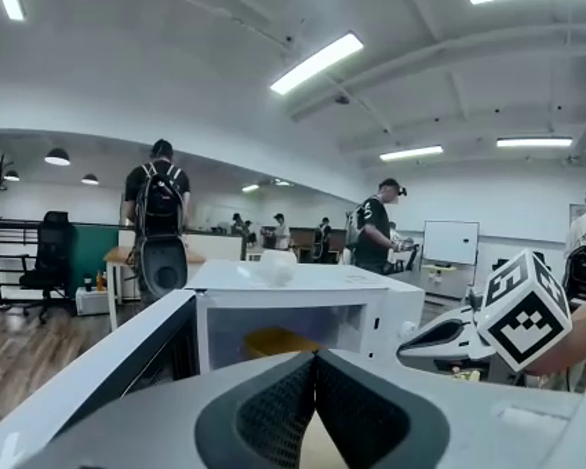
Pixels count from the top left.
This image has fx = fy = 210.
- Depth check: which is nearer the camera, the spot at pixel (389, 76) or the spot at pixel (177, 324)? Answer in JSON.
- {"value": "spot at pixel (177, 324)"}
- i need the depth for the spot at pixel (447, 77)
I need it in feet. Answer in JSON.
- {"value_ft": 7.1}
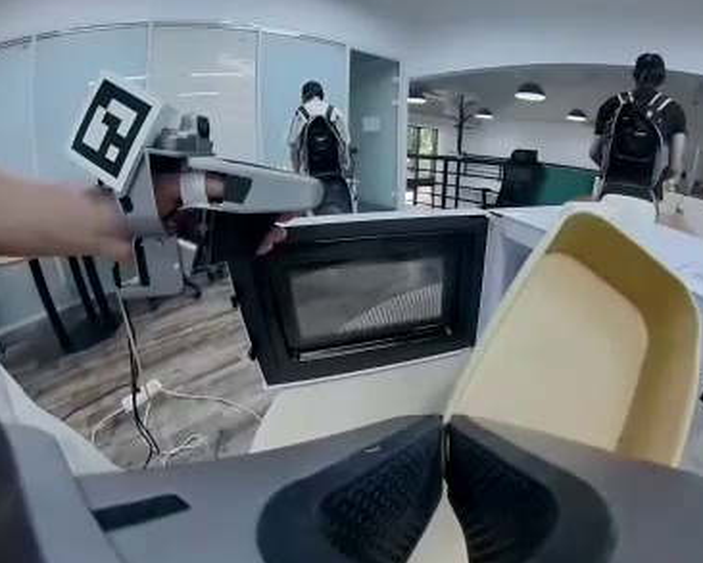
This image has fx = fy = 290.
- Depth check: which is nearer the camera, the spot at pixel (350, 112) or the spot at pixel (634, 170)? Answer in JSON.
- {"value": "spot at pixel (634, 170)"}
- i need the depth for the spot at pixel (392, 166)
I need it in feet. Answer in JSON.
- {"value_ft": 13.6}
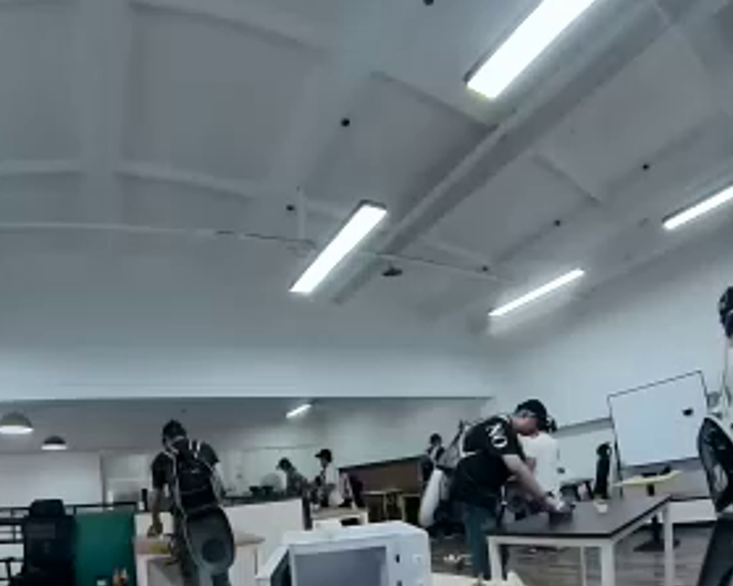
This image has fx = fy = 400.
- Depth check: which is nearer the camera, the spot at pixel (90, 287) or the spot at pixel (35, 164)? Answer in JSON.
- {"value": "spot at pixel (35, 164)"}
- i need the depth for the spot at pixel (56, 182)
I need it in feet. Answer in JSON.
- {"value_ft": 9.2}
